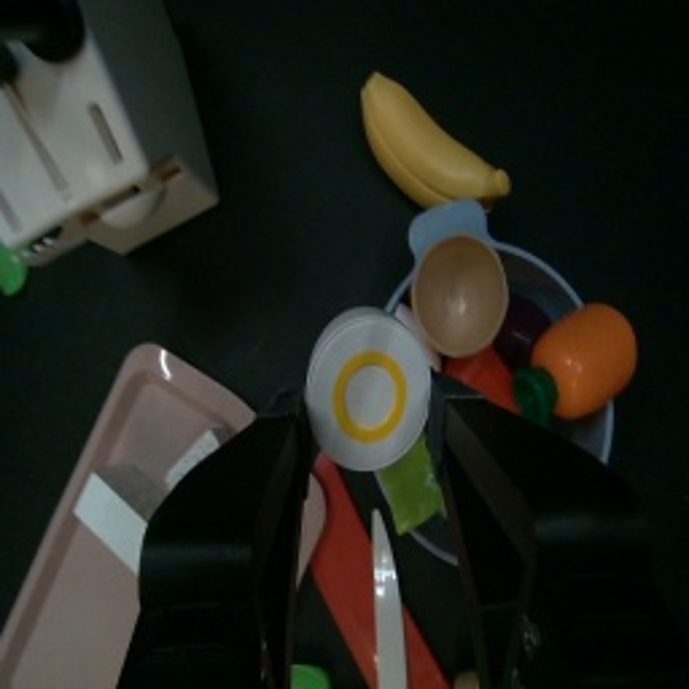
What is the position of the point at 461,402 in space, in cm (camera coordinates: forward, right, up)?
(11.4, 3.2, -1.1)

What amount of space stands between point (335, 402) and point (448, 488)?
37mm

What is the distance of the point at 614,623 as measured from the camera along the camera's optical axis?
6.7 centimetres

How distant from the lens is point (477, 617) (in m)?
0.102

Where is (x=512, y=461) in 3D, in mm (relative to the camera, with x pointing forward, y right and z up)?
(86, 34, -18)

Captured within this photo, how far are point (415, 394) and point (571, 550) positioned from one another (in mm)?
62

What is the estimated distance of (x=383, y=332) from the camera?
12.2cm

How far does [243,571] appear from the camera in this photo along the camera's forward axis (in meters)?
0.070

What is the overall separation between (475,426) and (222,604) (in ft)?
0.206

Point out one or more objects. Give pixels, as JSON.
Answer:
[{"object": "banana", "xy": [431, 141]}, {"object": "orange", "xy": [585, 356]}]

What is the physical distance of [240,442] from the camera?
0.327 feet

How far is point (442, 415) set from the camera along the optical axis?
0.385ft

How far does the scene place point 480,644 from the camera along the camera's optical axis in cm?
10.2

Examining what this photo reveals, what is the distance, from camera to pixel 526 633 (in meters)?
0.078
